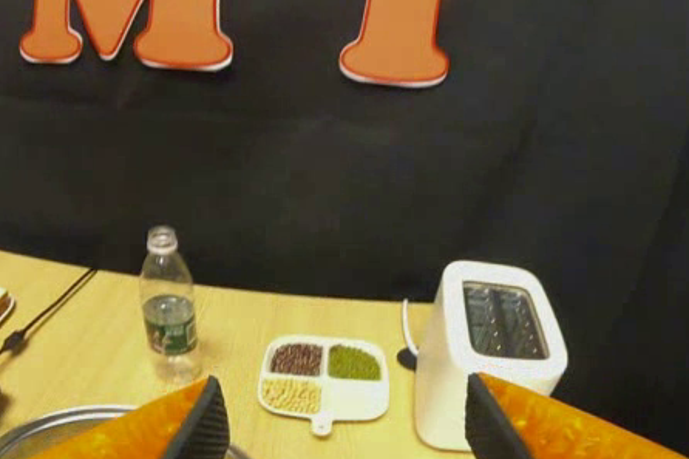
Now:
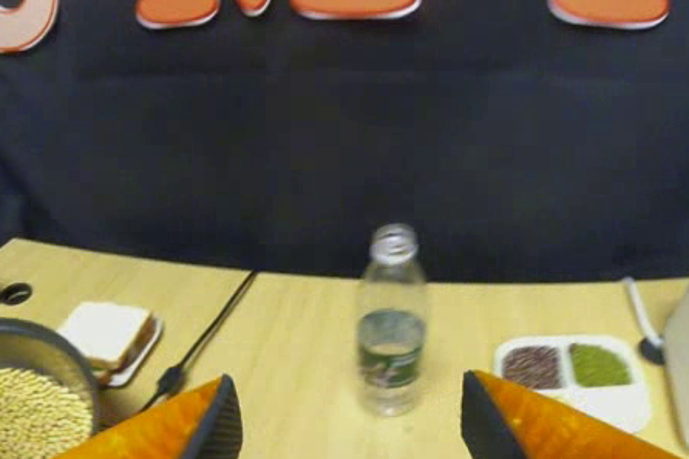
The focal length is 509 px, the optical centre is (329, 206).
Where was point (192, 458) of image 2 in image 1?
on the gripper
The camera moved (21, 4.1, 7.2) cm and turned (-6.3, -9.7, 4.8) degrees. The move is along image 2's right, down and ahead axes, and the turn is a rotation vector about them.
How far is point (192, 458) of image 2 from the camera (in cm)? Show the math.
In image 1: it moves with the camera, so can't triangulate
Depth ≈ 9.6 cm
